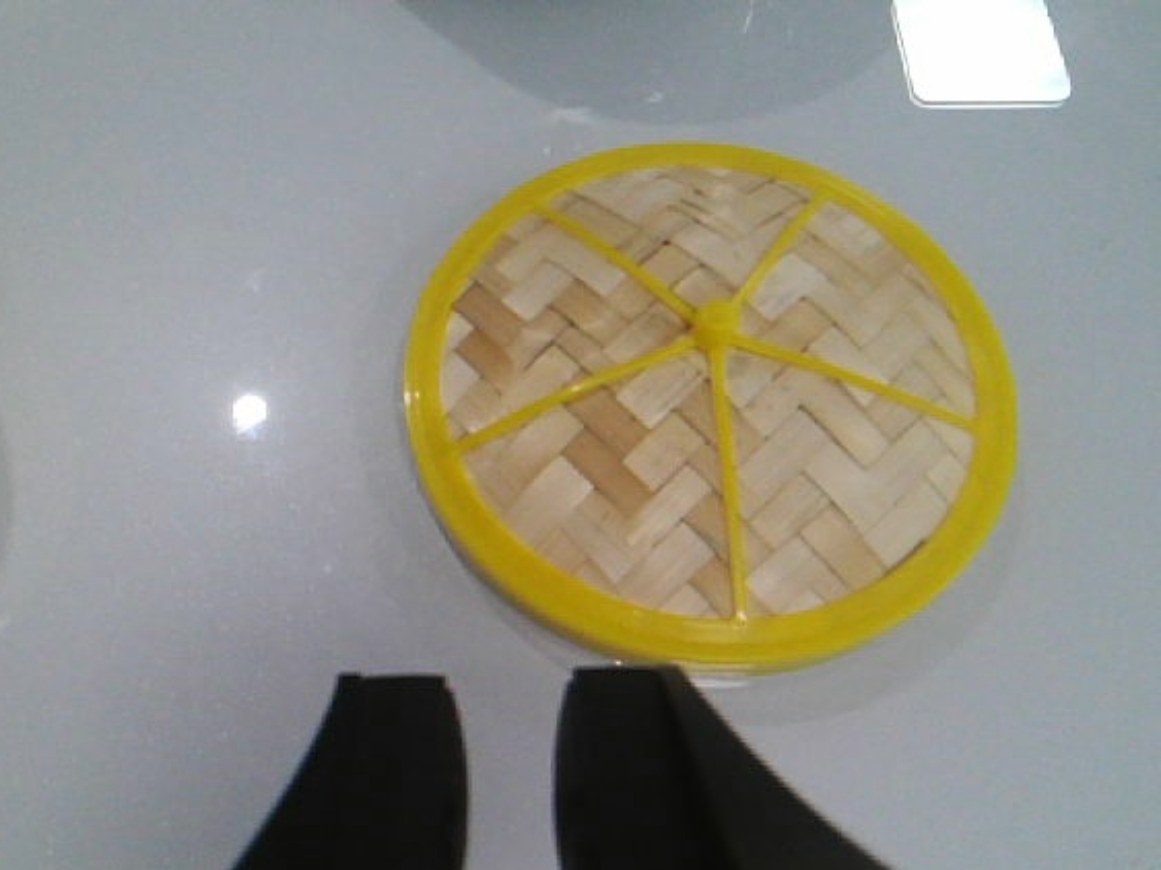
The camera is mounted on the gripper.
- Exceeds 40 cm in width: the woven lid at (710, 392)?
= No
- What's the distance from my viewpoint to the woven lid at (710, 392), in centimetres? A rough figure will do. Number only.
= 35
